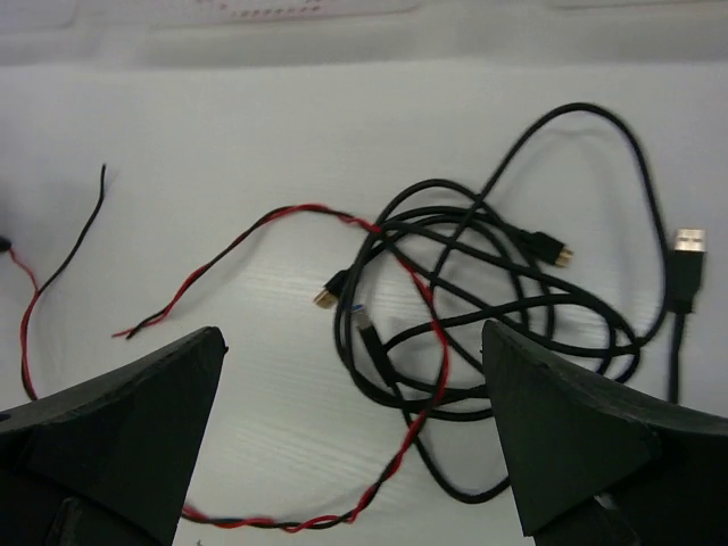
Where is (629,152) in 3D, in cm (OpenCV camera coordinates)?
(16.2, -7.6, 27.5)

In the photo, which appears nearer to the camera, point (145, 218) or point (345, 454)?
point (345, 454)

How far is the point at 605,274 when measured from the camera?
26.9 centimetres

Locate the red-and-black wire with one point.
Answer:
(443,360)

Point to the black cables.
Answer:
(374, 347)

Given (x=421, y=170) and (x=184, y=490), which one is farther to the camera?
(x=421, y=170)

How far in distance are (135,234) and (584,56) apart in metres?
0.371

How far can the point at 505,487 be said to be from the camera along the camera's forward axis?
0.259 m

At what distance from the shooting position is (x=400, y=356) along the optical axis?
0.299 m

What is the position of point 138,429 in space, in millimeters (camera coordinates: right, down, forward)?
(-48, 32, 94)

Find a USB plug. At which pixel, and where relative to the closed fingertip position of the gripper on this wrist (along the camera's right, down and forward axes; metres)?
[688, 256], offset (0.186, -0.030, 0.100)

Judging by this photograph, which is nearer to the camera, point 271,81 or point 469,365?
point 469,365

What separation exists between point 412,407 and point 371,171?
0.167 meters

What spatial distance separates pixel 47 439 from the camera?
6.8 cm

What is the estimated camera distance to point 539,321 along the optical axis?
0.276 meters

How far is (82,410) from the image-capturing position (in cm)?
7.9

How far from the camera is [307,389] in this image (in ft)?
1.039

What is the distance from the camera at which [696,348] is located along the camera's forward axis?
0.816 feet

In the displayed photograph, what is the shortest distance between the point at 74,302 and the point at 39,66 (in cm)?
26.1

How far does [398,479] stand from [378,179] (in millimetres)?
204
